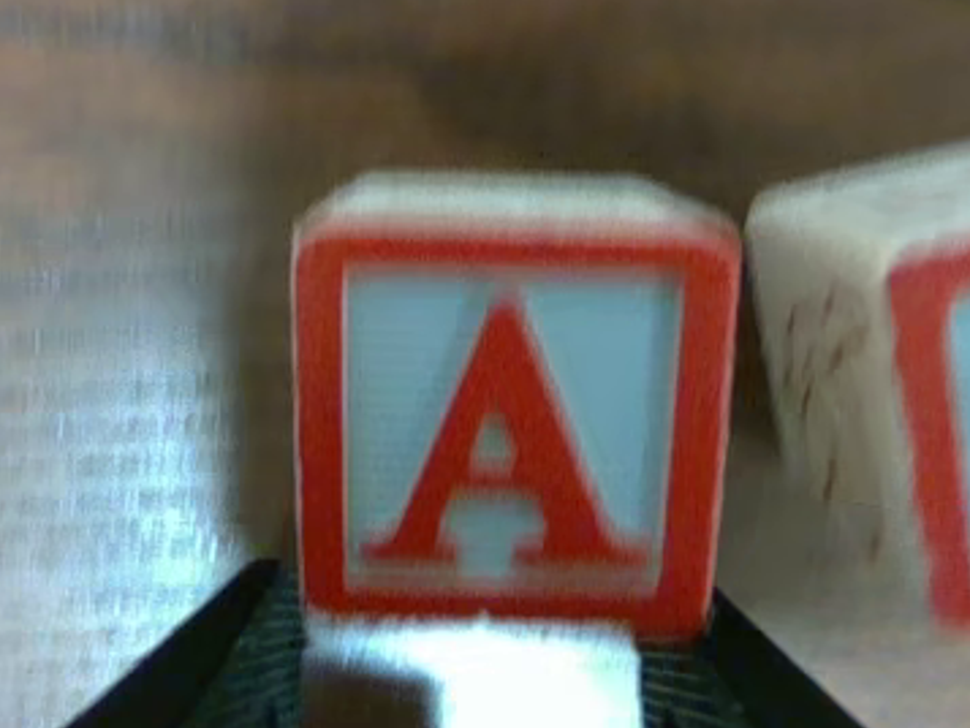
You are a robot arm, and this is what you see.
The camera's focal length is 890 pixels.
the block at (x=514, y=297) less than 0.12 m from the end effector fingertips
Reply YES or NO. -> YES
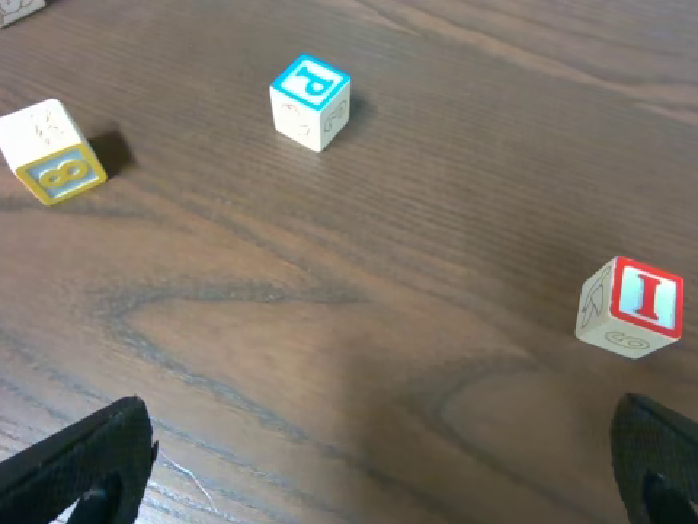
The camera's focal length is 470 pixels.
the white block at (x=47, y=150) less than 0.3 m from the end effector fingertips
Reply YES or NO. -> YES
